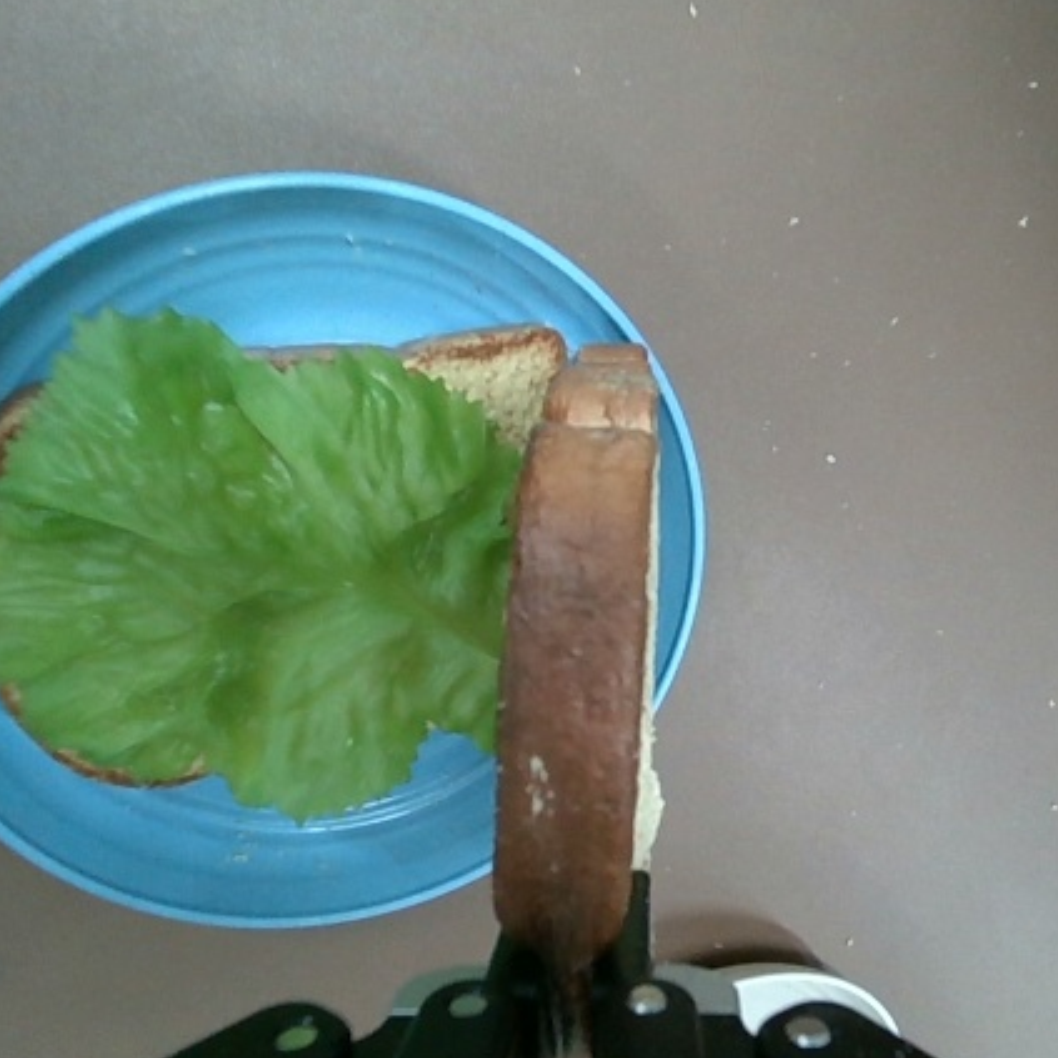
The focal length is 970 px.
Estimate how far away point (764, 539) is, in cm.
32.6
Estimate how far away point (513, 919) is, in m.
0.127
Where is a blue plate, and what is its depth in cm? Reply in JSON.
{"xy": [311, 248], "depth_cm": 23.0}
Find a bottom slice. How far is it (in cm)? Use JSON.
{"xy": [471, 366], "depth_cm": 24.3}
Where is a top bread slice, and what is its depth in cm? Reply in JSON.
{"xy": [576, 676], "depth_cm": 11.5}
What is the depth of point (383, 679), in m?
0.231
